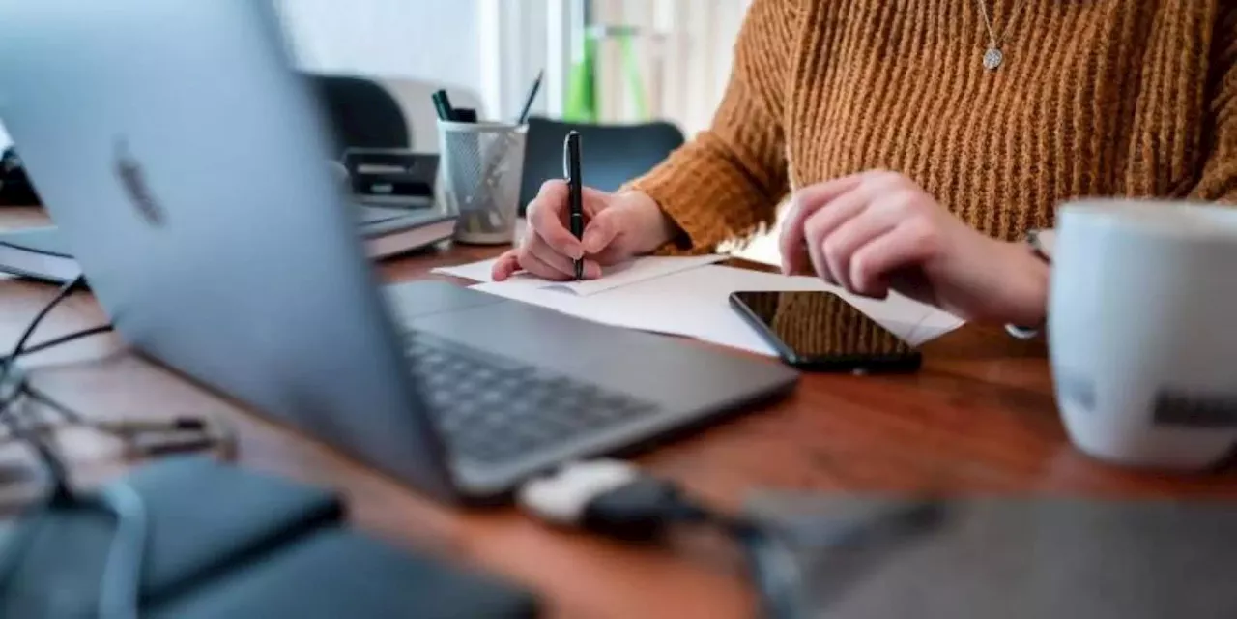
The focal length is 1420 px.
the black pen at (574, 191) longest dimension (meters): 0.130
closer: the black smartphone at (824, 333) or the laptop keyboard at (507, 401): laptop keyboard
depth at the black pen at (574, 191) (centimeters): 124.8
